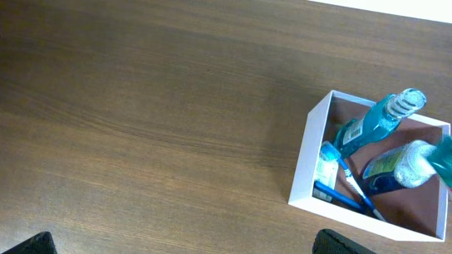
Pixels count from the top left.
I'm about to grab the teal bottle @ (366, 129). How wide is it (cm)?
5 centimetres
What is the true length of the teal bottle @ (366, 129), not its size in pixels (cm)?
16 centimetres
